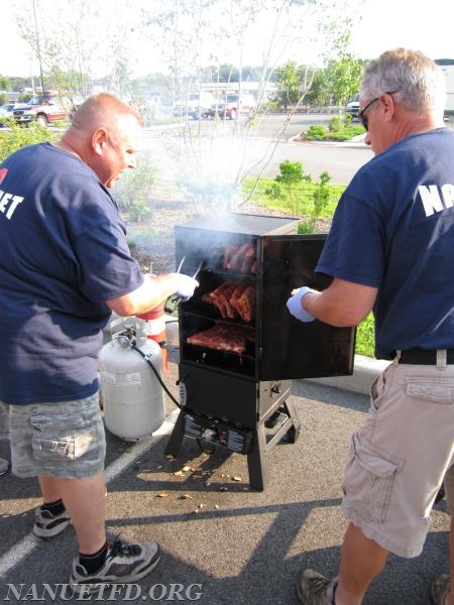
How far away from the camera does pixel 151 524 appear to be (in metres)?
2.70

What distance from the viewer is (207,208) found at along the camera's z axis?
21.5 ft

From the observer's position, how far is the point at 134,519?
8.97ft

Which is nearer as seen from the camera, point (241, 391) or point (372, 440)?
point (372, 440)

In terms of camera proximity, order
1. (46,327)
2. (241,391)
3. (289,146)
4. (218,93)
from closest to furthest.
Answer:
(46,327) < (241,391) < (218,93) < (289,146)

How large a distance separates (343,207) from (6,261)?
4.46 ft

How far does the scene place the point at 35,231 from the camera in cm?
185

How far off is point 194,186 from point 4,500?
4610 mm

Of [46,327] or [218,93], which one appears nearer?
[46,327]

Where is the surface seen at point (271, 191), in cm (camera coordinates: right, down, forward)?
(82, -203, 841)

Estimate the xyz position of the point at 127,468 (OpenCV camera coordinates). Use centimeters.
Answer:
(-68, 113, 315)

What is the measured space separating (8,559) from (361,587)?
1.83 meters

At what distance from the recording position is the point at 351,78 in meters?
14.5

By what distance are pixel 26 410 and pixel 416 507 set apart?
5.47 feet

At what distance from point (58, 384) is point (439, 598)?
80.2 inches

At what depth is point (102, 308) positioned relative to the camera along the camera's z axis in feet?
6.92

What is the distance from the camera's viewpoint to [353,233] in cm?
157

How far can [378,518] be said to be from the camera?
1753 mm

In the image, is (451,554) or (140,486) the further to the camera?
(140,486)

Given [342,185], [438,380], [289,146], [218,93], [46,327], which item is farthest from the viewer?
[289,146]

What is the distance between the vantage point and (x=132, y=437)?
3348 mm

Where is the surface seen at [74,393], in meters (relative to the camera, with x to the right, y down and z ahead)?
(-0.68, 0.41, 2.06)

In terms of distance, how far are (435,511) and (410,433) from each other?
149cm
